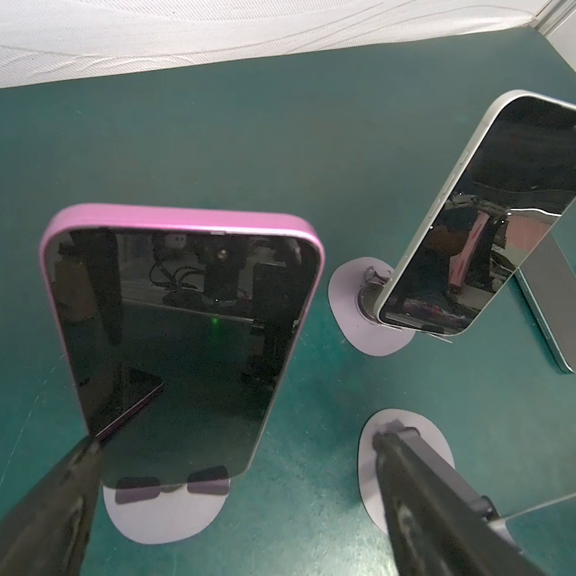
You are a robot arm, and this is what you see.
How far are the gripper fingertips from the lilac phone stand at (378, 340)? Round it. Reply in plain English. The gap is 9 inches.
Hey, is the hand aimed at the pink-edged phone at (182, 290) to within about 0.7 inches? Answer yes or no. no
Say the depth of the pink-edged phone at (182, 290). Round it. Reply in plain English. I'd say 3 inches.
